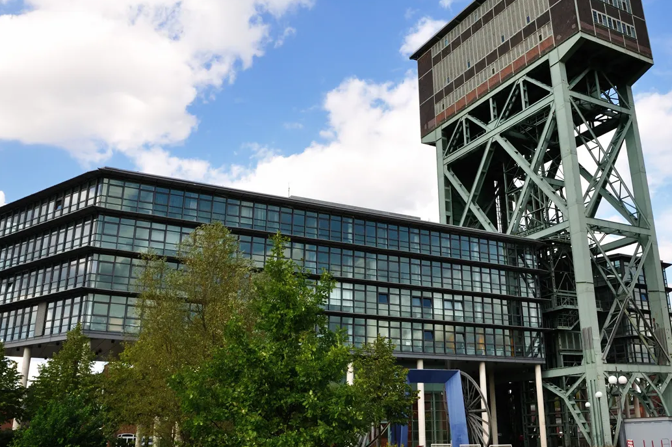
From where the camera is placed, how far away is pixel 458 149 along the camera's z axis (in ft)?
250

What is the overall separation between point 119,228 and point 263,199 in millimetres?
12020

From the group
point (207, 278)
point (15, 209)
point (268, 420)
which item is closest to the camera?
point (268, 420)

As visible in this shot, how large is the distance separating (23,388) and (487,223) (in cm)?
4518

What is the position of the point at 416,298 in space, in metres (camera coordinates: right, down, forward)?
(7.62, 6.99, 63.37)

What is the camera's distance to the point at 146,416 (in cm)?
3592

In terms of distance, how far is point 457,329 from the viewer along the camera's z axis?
210 ft

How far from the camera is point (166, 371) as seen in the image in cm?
3213

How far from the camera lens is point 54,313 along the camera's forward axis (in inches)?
2151

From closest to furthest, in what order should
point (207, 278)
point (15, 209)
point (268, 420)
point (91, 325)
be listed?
point (268, 420) → point (207, 278) → point (91, 325) → point (15, 209)

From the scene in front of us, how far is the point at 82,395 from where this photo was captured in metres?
44.2

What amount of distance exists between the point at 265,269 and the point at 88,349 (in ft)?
113

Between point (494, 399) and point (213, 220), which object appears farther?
point (494, 399)

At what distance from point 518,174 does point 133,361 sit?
50.6 meters

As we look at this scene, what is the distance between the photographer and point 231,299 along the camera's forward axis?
33.3 m

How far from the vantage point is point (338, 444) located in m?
18.3

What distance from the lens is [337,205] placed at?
6298 cm

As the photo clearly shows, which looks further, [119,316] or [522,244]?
[522,244]

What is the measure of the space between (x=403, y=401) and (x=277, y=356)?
20.6 meters

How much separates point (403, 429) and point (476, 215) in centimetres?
3323

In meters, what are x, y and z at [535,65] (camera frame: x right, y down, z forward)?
(19.68, -15.58, 64.79)

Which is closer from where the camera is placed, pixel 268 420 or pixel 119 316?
pixel 268 420

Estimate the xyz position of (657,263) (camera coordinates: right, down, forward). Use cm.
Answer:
(3031, 382, 6223)
